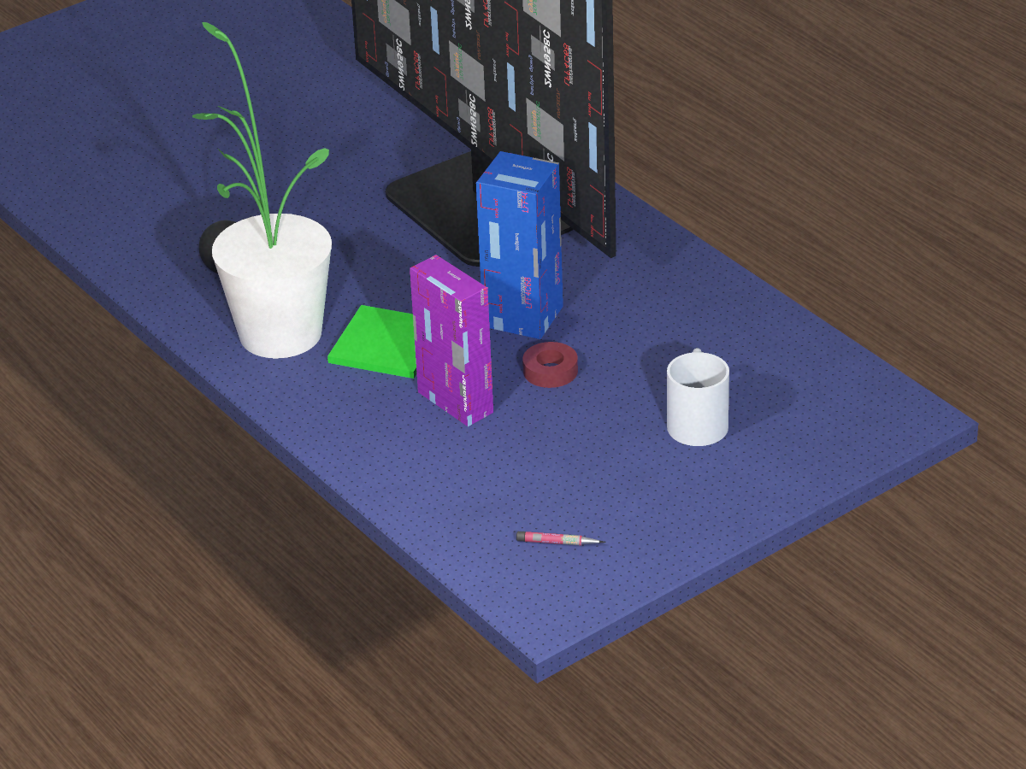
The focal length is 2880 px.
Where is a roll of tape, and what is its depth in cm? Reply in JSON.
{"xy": [553, 372], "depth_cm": 330.5}
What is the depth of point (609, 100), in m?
3.242
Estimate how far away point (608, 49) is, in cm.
320.3
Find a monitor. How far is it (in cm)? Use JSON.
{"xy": [501, 102], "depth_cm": 345.8}
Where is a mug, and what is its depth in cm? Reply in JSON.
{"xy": [698, 398], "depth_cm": 317.8}
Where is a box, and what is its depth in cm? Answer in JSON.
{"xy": [451, 339], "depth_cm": 320.5}
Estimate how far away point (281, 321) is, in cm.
333.4
